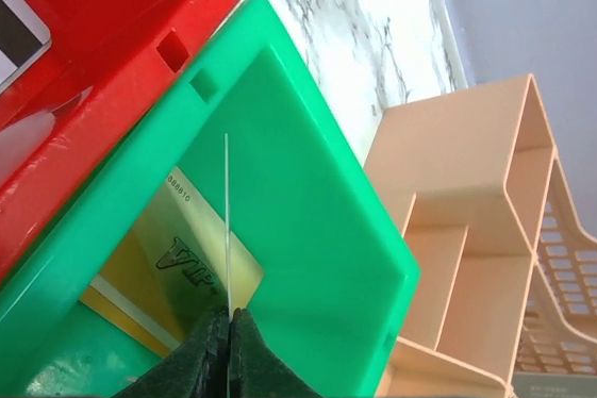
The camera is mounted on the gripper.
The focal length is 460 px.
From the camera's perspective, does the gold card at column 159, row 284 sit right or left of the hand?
left
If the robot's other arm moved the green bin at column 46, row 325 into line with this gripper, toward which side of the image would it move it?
right
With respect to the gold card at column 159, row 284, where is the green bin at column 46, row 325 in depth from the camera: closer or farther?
closer
